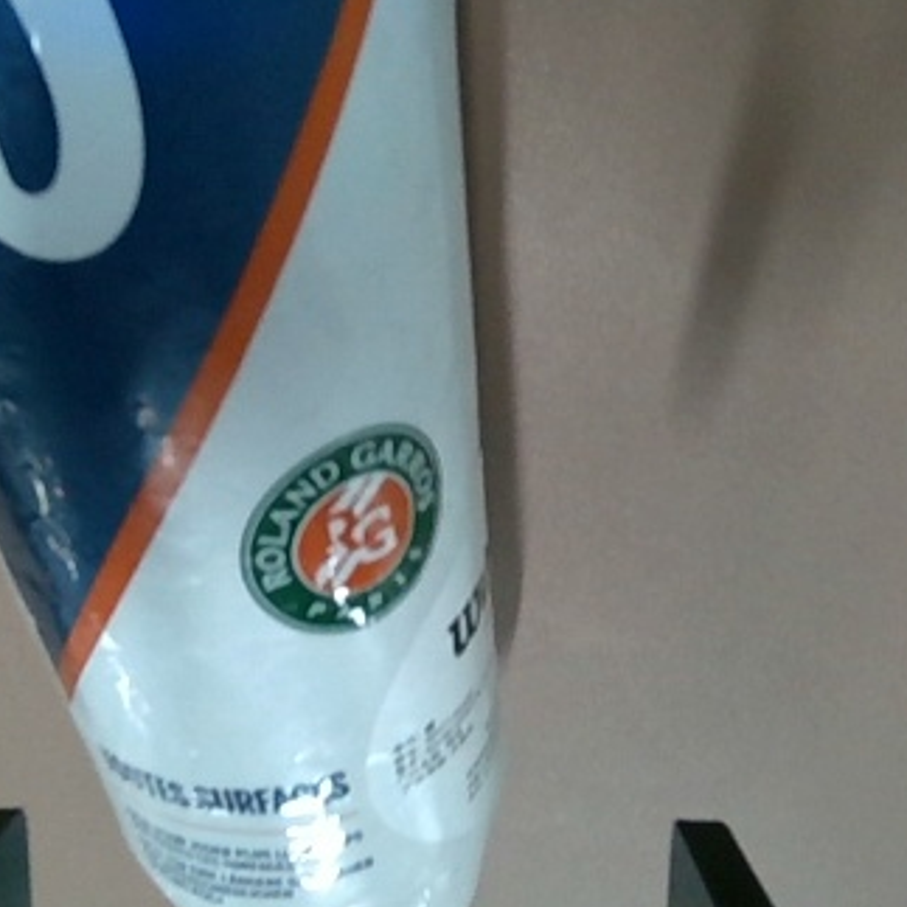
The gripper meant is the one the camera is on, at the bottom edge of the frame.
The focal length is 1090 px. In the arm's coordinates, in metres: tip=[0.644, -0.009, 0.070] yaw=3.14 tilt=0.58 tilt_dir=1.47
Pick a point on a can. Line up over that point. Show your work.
Can: at (108, 43)
Where the gripper would land: (354, 849)
Offset right in the image ~ -0.012 m
Offset up in the image ~ 0.123 m
Image right, in the arm's axes = (cos(yaw), sin(yaw)) = (cos(3.14), sin(3.14)) = (-1.000, 0.002)
Image up, in the arm's axes = (-sin(yaw), cos(yaw)) = (-0.002, -1.000)
Move = offset right * image right + offset up * image up = -0.012 * (-1.000, 0.002) + 0.123 * (-0.002, -1.000) = (0.012, -0.123) m
Target = tip + move = (0.644, -0.009) + (0.012, -0.123) = (0.656, -0.132) m
Length of the move = sqrt(0.012**2 + (-0.123)**2) = 0.124 m
Lined up before moving (within 0.02 m)? 0.124 >= 0.02, so no
